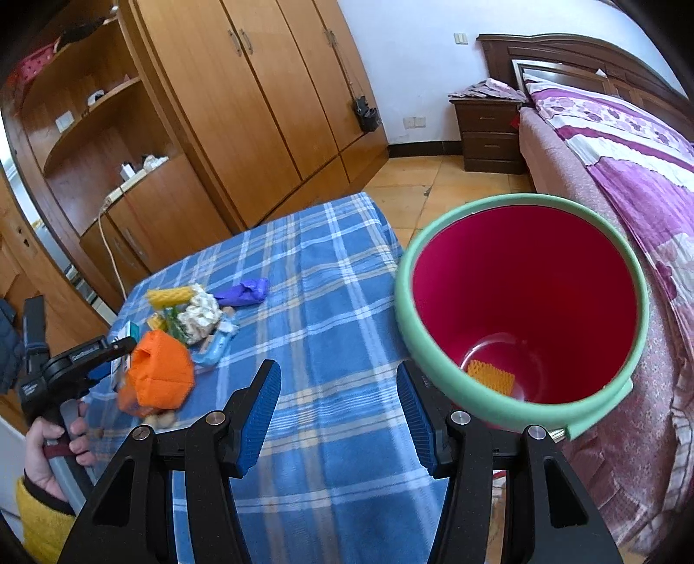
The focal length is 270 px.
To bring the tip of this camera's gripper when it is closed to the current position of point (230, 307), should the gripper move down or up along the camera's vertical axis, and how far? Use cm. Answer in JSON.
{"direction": "up", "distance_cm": 2.4}

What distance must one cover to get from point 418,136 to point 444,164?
35.2 centimetres

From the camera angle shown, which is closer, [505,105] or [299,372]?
[299,372]

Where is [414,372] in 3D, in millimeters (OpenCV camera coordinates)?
(29, 30, 103)

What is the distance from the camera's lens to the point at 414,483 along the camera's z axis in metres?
0.13

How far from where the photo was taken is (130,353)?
0.24 m

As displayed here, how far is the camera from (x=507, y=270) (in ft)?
0.99

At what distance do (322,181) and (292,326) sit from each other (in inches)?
48.34

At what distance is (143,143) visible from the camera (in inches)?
29.05

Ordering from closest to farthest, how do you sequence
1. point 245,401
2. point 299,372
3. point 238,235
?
point 245,401, point 299,372, point 238,235

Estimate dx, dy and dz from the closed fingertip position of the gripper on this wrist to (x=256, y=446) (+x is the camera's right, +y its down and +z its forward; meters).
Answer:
(-0.030, 0.015, -0.050)

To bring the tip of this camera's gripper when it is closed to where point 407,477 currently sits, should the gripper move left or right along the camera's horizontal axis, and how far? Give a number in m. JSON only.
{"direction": "right", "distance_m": 0.041}

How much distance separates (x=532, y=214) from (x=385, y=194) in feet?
4.84

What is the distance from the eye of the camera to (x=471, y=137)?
133.4 cm

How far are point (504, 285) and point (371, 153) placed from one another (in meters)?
1.76

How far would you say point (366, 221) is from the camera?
360 millimetres

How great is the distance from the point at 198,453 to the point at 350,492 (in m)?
0.13

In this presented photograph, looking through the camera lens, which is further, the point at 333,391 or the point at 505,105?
the point at 505,105

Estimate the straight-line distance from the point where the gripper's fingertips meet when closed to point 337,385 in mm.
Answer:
81

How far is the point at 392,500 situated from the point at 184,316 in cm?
28.3

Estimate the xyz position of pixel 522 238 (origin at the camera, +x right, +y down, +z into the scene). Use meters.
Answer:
(0.217, -0.070, 0.264)

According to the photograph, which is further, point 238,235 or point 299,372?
point 238,235

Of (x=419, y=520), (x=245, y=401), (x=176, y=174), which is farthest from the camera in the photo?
(x=176, y=174)

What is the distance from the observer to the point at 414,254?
237 mm

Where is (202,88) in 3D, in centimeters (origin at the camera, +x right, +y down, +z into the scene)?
(-48.6, -73.3, 63.3)

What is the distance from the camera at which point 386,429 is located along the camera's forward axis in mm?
166

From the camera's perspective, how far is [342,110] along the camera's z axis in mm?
1351
